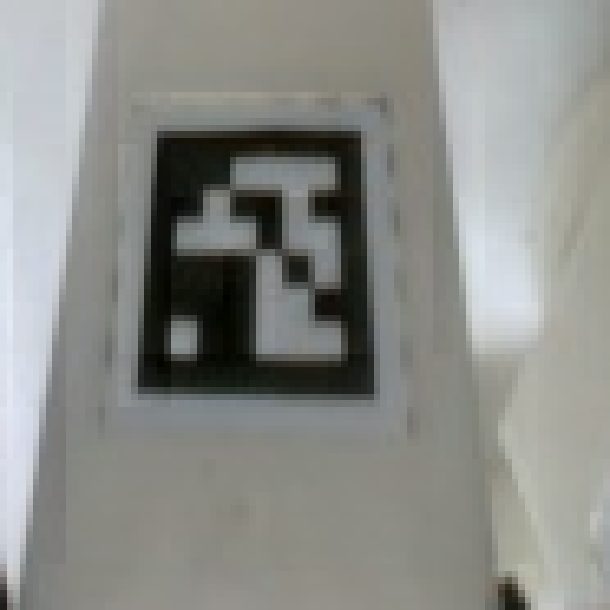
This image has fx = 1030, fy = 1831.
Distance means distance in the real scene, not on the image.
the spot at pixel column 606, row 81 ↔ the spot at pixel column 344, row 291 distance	8.8 centimetres
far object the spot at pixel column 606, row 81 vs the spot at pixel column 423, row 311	the spot at pixel column 606, row 81
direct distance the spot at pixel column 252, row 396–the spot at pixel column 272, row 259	0.8 centimetres
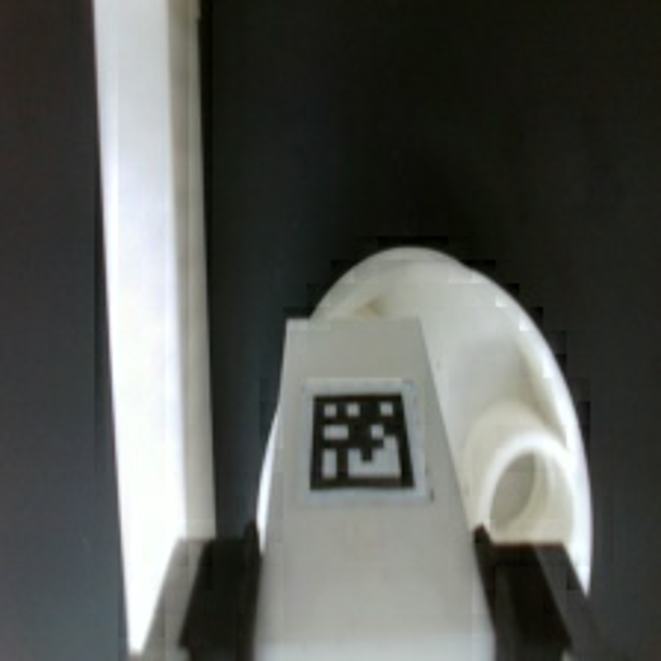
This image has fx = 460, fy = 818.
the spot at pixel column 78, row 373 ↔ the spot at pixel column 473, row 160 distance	15.0 centimetres
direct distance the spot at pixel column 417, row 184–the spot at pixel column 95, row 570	14.7 centimetres
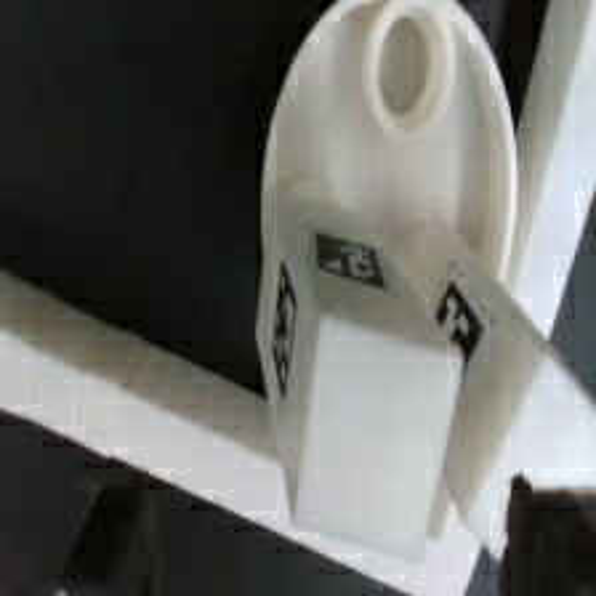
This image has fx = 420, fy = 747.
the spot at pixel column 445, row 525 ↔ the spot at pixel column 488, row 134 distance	10.1 centimetres
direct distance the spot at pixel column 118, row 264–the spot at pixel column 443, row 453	16.2 centimetres
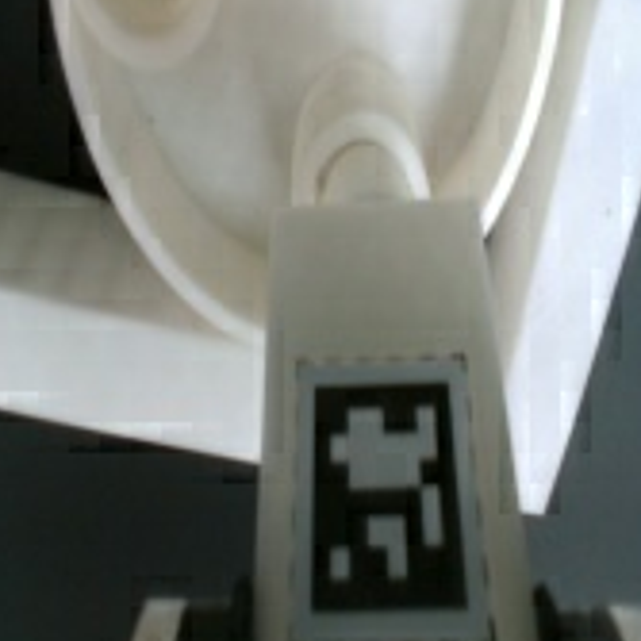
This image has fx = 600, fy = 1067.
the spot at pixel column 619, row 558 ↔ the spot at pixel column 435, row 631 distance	16.6 centimetres
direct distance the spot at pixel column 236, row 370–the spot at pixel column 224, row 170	2.8 centimetres
